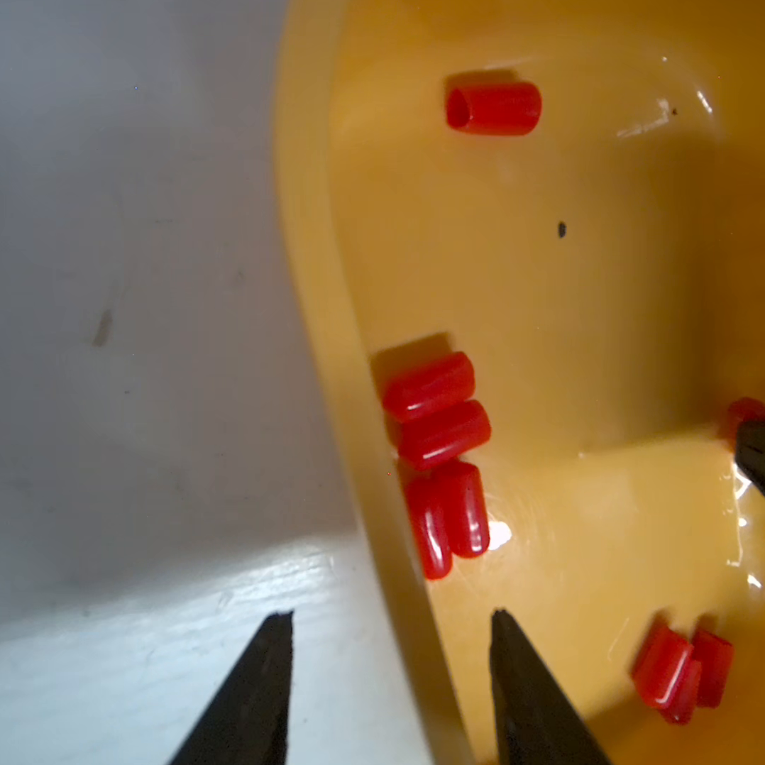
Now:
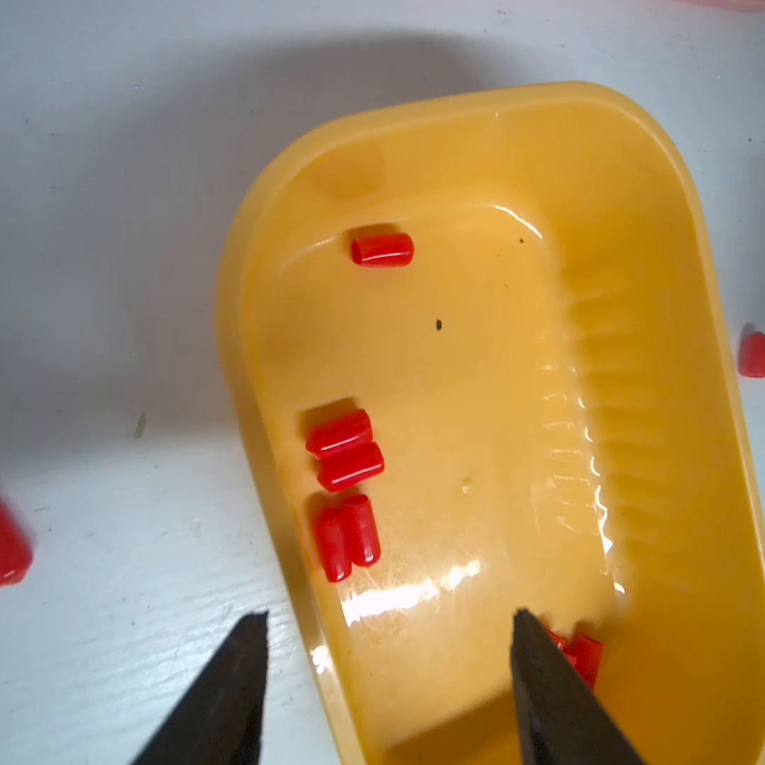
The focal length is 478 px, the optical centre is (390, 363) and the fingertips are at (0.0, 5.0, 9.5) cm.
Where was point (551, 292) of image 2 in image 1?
[710, 192]
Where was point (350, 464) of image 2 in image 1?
[443, 431]
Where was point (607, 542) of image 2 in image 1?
[743, 521]
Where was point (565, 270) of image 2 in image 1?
[738, 159]
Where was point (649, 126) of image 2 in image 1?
out of view
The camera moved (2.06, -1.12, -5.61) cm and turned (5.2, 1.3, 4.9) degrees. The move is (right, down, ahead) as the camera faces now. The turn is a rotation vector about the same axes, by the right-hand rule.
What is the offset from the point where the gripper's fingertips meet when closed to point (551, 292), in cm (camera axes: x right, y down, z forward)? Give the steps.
Match in image 1: (710, 192)
Lens distortion: small
Corrected for the turn = (710, 192) rotated by (-5.2, -1.3, -4.9) degrees = (672, 217)
Parallax in x = 672 - 551 = 121 px
Pixels from centre = 672 - 390 = 282 px
Depth = (focal length * move right - pixels from centre * move ahead) / parallax = (478 * 2.06 - 282 * (-5.61)) / 121 = (984.68 - (-1582.02)) / 121 = 2566.7 / 121 = 21.2 cm
Right of the camera ~ 7.1 cm
Down from the camera ~ -2.9 cm
From the fingertips = (right, down, depth) - fingertips = (7.1, -2.9, 21.2) - (0.0, 5.0, 9.5) = (7.1, -7.9, 11.7) cm
Between the fingers? no
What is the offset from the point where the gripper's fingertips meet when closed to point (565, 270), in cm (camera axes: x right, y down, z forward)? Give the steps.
Match in image 1: (738, 159)
Lens distortion: small
Corrected for the turn = (738, 159) rotated by (-5.2, -1.3, -4.9) degrees = (694, 184)
Parallax in x = 694 - 565 = 129 px
Pixels from centre = 694 - 390 = 304 px
Depth = (focal length * move right - pixels from centre * move ahead) / parallax = (478 * 2.06 - 304 * (-5.61)) / 129 = (984.68 - (-1705.44)) / 129 = 2690.12 / 129 = 20.9 cm
Right of the camera ~ 7.7 cm
Down from the camera ~ -3.8 cm
From the fingertips = (right, down, depth) - fingertips = (7.7, -3.8, 20.9) - (0.0, 5.0, 9.5) = (7.7, -8.8, 11.4) cm
Between the fingers? no
